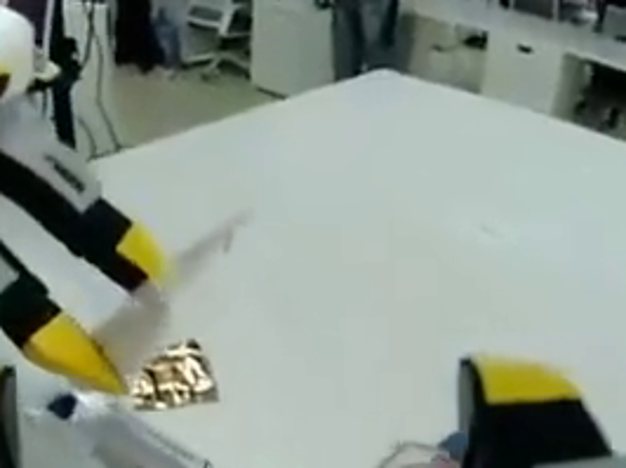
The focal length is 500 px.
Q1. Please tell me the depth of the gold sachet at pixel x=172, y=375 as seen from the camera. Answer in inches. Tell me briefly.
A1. It's 14.1 inches away.

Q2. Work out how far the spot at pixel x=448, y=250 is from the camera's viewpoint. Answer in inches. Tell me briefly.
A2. It's 21.2 inches away.

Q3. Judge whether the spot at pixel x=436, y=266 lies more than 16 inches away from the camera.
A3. yes

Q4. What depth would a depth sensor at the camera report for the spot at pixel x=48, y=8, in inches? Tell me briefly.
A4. The depth is 19.7 inches.

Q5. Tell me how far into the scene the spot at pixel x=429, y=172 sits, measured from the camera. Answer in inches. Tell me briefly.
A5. About 27.7 inches.

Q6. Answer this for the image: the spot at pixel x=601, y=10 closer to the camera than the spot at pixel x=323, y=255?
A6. no

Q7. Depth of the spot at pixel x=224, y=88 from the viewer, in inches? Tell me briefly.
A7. About 122.3 inches from the camera.

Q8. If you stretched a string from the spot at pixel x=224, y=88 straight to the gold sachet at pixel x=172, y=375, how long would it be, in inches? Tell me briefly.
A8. I'd say 117.5 inches.

